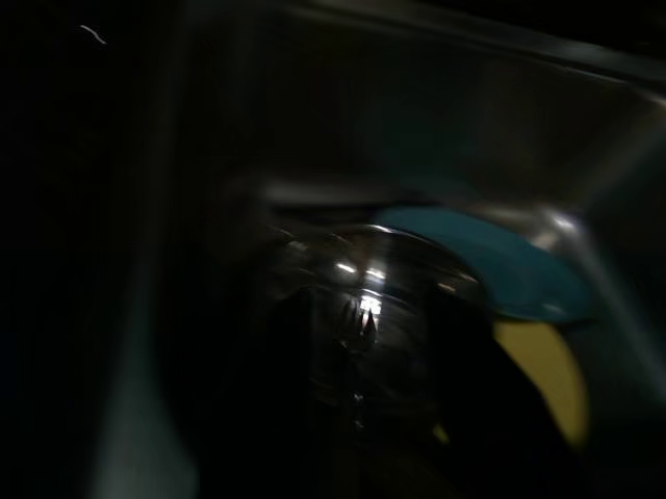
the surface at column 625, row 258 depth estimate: 45.1 centimeters.
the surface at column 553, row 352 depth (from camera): 35.0 centimeters.
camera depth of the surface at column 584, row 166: 46.5 centimeters.
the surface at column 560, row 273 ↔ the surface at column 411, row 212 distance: 16.8 centimeters.
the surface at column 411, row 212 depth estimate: 44.9 centimeters.
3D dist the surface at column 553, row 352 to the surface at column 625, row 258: 18.0 centimeters.
